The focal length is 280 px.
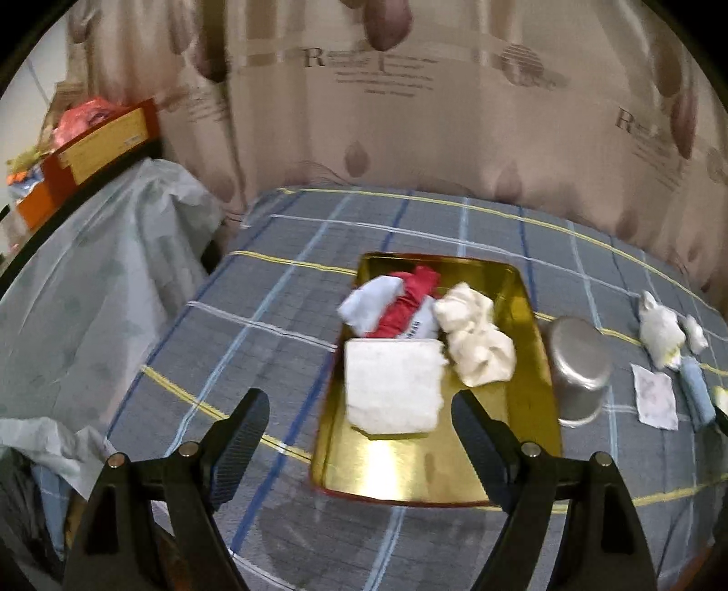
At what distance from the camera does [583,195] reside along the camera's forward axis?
0.35 meters

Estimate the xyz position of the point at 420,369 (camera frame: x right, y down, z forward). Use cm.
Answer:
(4.5, 4.2, 19.9)

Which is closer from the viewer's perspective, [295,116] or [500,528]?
[500,528]

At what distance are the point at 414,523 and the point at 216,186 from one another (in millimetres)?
628

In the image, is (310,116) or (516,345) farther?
(310,116)

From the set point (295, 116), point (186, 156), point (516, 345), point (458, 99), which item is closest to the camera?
point (516, 345)

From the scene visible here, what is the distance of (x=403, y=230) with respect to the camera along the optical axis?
0.40 metres

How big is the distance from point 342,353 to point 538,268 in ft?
1.01

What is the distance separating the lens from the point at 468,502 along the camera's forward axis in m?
0.14

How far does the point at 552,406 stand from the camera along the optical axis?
16.8cm

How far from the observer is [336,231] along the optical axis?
1.344ft

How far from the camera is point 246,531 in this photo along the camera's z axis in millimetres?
152

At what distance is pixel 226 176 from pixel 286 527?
1.866 ft

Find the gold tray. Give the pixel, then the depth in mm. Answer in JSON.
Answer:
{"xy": [529, 352], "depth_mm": 222}

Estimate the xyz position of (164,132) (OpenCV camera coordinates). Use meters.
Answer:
(-0.527, -0.489, 0.494)

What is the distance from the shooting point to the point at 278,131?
0.43 metres

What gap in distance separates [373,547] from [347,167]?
57.4 centimetres

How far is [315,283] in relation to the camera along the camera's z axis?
33.7 cm
